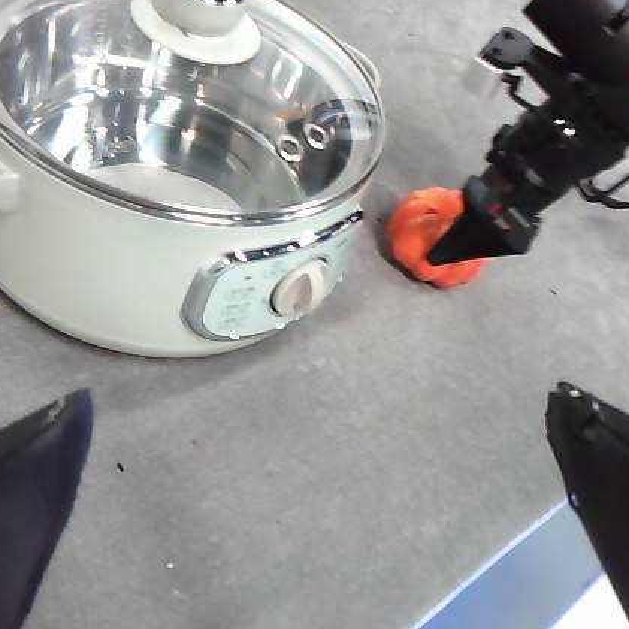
Seen from the gripper's frame, the fingertips reach the lid by moving 10.7 cm left, 0.8 cm up and 38.1 cm forward.
For the fingertips to be even with the orange pumpkin, the arm must advance 38.4 cm.
Compared with the jaws, the orange pumpkin is off to the right.
Lining my fingers up with the knob at (301, 292) takes a sideways move of 1.2 cm left.
